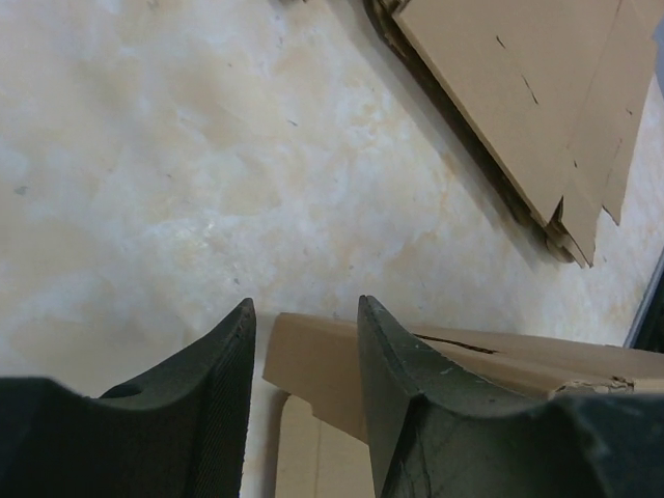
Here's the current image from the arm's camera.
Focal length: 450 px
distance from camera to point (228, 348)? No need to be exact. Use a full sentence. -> The distance between the lens and point (228, 348) is 10 centimeters.
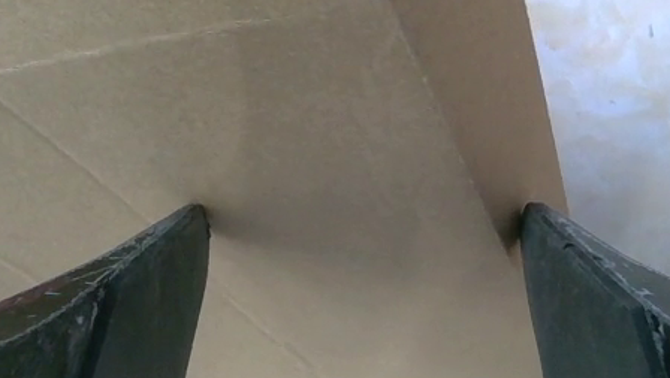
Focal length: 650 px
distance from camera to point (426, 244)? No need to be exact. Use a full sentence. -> The distance between the lens and point (426, 244) is 14 centimeters.
